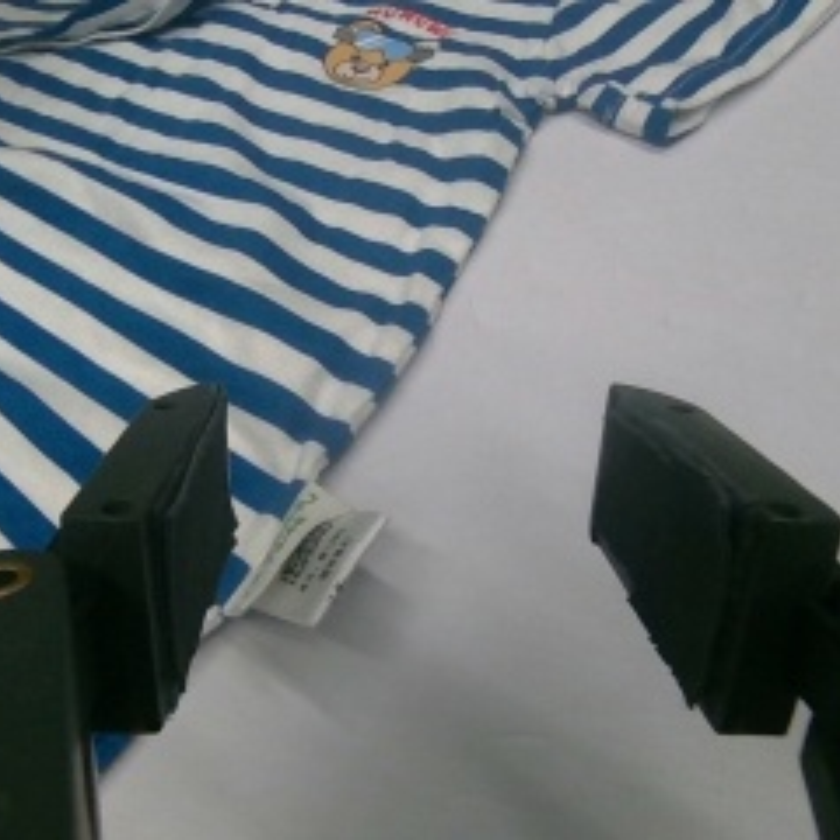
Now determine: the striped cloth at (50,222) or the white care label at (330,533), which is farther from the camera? the striped cloth
